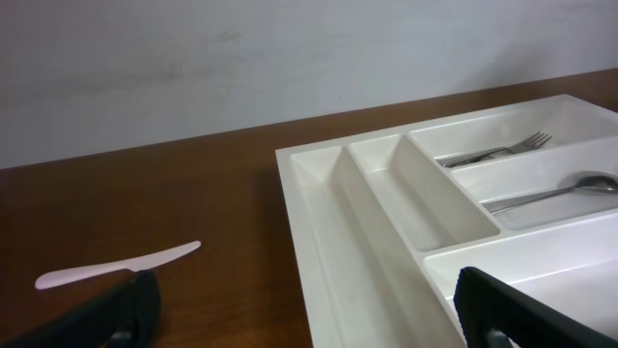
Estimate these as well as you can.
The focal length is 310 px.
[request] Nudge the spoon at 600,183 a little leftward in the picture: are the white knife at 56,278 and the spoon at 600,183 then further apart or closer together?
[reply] Closer together
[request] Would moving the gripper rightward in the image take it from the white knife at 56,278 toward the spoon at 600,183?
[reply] Yes
